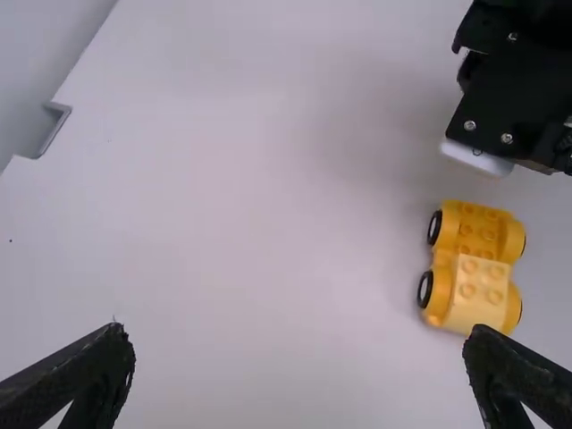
Q1. fingertips to the yellow car under 20 cm?
[A] No [B] Yes
A1. B

